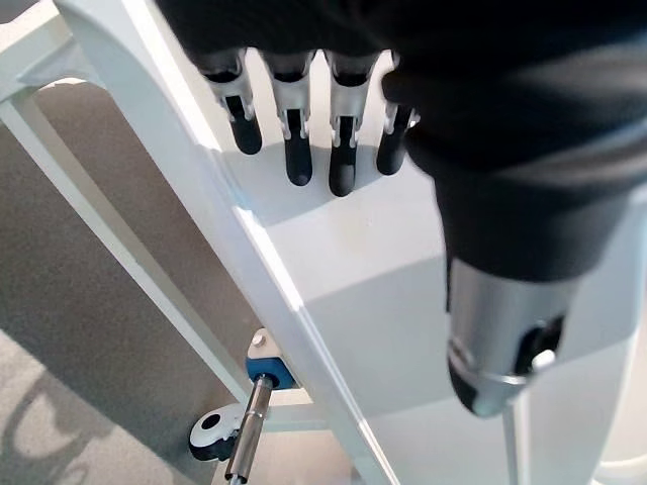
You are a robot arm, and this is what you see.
[INFO] the spot at pixel (93, 399) camera distance (cm): 47.8
[INFO] farther of the spot at pixel (454, 372) and the spot at pixel (240, 204): spot at pixel (240, 204)
[INFO] camera depth of the spot at pixel (433, 205) (cm): 18.0
[INFO] depth to the spot at pixel (265, 141) (cm): 17.8
